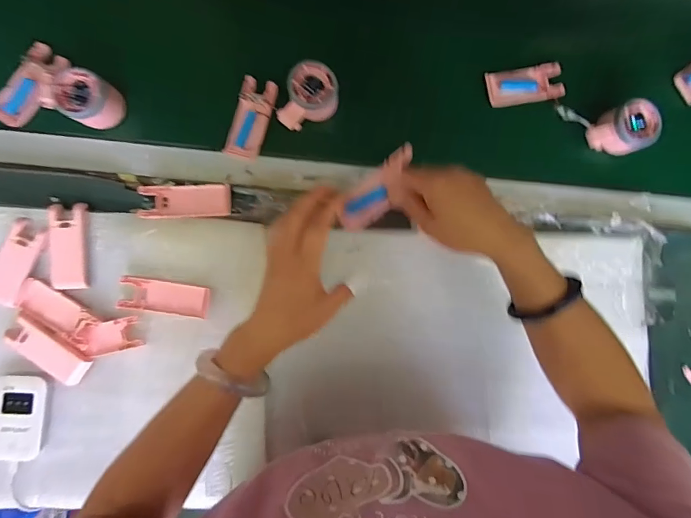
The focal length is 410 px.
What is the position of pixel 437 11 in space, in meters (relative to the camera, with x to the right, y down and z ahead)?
(0.149, -0.401, 0.631)

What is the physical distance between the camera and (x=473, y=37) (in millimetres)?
619

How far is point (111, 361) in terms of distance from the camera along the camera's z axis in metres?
0.529

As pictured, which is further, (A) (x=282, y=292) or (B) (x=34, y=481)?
(B) (x=34, y=481)

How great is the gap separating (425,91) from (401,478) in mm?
600

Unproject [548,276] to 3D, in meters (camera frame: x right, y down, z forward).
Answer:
(0.177, 0.014, 0.353)

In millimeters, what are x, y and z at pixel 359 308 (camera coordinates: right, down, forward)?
(20, 64, 561)

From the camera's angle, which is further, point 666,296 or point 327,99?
point 666,296

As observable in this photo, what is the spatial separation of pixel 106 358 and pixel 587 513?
51.8 cm

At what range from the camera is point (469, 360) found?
54.6 centimetres

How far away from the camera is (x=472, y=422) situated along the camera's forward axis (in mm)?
540

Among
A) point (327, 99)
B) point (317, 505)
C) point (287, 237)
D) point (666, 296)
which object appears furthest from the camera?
point (666, 296)

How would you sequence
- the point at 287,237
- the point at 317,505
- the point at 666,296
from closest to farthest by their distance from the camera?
1. the point at 317,505
2. the point at 287,237
3. the point at 666,296

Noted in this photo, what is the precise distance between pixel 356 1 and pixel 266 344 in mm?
595

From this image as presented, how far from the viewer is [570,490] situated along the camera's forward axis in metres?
0.269

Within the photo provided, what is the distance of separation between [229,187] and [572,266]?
46.0cm

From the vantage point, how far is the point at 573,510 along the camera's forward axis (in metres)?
0.256

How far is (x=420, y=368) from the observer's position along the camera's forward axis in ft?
1.824

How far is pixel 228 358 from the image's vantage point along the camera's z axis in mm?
384

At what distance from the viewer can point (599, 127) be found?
51.1 centimetres

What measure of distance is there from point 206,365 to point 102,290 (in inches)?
8.94

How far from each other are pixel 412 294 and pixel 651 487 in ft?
1.044
